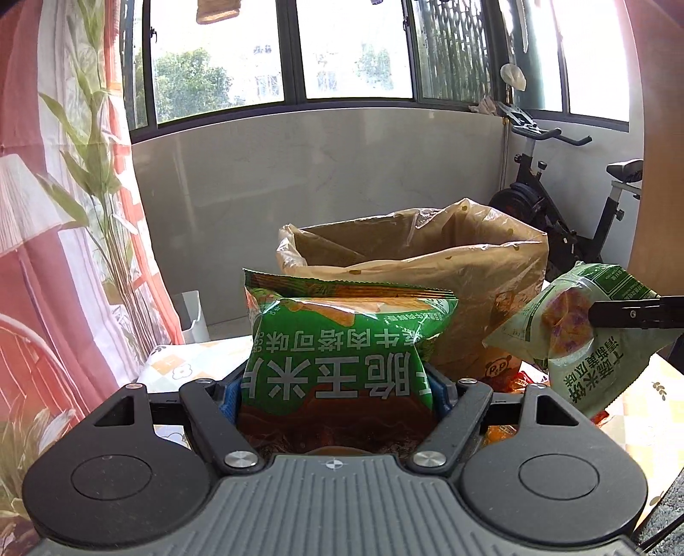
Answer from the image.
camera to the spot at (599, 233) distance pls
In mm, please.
The spot at (599, 233) sits about 1110 mm away.

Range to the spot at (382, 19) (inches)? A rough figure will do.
It's roughly 53 in from the lens.

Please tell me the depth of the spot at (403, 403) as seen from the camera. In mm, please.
I'd say 103 mm.

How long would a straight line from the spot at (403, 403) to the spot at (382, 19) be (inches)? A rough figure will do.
approx 80 in

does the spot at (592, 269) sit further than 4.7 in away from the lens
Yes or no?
Yes.

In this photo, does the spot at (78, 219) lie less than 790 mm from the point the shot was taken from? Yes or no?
Yes.

